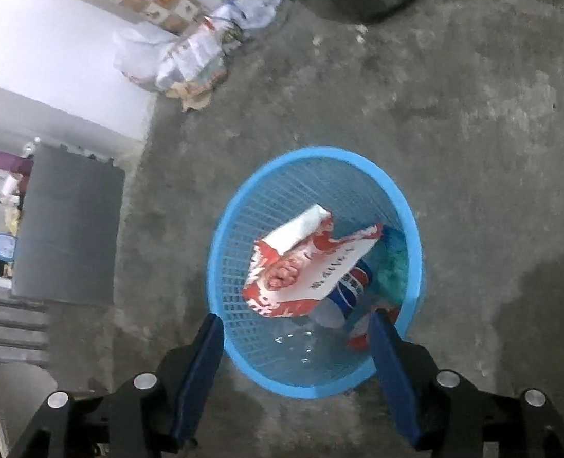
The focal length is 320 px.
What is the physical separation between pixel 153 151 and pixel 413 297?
1046mm

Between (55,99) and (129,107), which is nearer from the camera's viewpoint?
(55,99)

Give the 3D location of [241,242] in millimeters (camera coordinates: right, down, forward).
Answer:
(-51, 16, 388)

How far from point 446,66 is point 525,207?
282 mm

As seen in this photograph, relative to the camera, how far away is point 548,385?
255mm

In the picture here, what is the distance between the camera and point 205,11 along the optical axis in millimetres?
1033

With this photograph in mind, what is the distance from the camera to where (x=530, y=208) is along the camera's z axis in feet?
1.058

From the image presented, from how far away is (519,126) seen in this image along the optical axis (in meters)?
0.347

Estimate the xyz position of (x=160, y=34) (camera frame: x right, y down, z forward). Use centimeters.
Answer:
(-48.8, -77.3, 100.0)

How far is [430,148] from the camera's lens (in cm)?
43.3

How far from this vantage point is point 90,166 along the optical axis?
104.6cm

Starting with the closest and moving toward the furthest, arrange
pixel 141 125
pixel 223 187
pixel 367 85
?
pixel 367 85, pixel 223 187, pixel 141 125

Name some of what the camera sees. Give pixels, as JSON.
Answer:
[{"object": "red-and-white wrapper", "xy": [303, 270]}, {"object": "teal bag", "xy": [392, 262]}]

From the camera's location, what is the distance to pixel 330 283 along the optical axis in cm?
31.3

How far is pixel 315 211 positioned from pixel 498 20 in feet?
1.689

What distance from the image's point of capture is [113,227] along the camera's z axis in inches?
43.04

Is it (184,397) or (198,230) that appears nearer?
(184,397)

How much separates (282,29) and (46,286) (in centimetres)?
108.7
